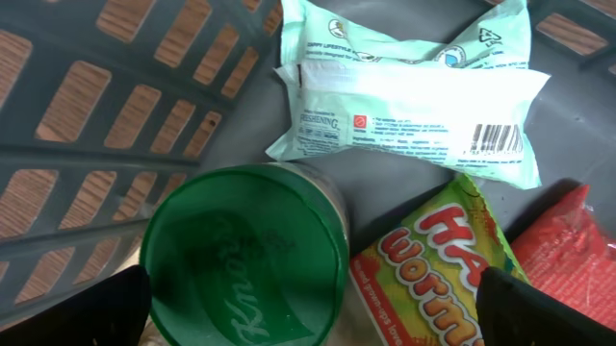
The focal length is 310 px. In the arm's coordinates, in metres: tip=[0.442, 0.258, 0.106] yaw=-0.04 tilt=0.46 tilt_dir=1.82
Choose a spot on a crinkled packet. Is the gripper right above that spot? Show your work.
Crinkled packet: pixel (416, 272)
Going straight down, the gripper lands at: (306, 284)
Error right in the image ≈ 0.039 m
Error up in the image ≈ -0.005 m (as if seen from straight overhead; perspective puts the point's pixel above the landing spot)
Image right, in the arm's axes = (cos(yaw), sin(yaw)) = (cos(-0.04), sin(-0.04)) = (0.999, -0.040)
Image up, in the arm's axes = (-sin(yaw), cos(yaw)) = (0.040, 0.999)
Move = error right × image right + error up × image up = 0.039 × (0.999, -0.040) + (-0.005) × (0.040, 0.999) = (0.039, -0.007) m
Target = tip + move = (0.442, 0.258) + (0.039, -0.007) = (0.481, 0.251) m
Length of the move = √(0.039² + (-0.007)²) = 0.040 m
Lined up (within 0.02 m)? 0.040 ≥ 0.02, so no
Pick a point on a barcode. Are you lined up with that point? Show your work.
Barcode: pixel (497, 138)
Going straight down, the gripper lands at: (306, 284)
Error right in the image ≈ 0.069 m
Error up in the image ≈ 0.048 m
Image right, in the arm's axes = (cos(yaw), sin(yaw)) = (cos(-0.04), sin(-0.04)) = (0.999, -0.040)
Image up, in the arm's axes = (-sin(yaw), cos(yaw)) = (0.040, 0.999)
Move = error right × image right + error up × image up = 0.069 × (0.999, -0.040) + 0.048 × (0.040, 0.999) = (0.071, 0.045) m
Target = tip + move = (0.442, 0.258) + (0.071, 0.045) = (0.513, 0.303) m
Length of the move = √(0.071² + 0.045²) = 0.084 m
Lined up (within 0.02 m)? 0.084 ≥ 0.02, so no
